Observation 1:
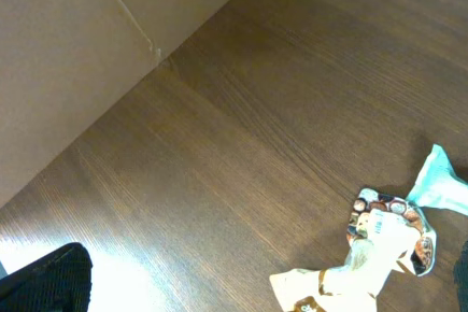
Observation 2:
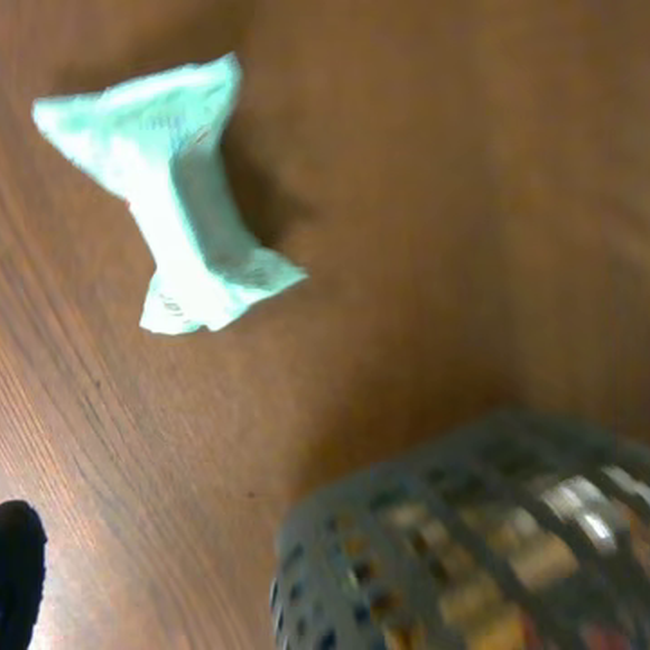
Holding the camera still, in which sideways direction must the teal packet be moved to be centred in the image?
right
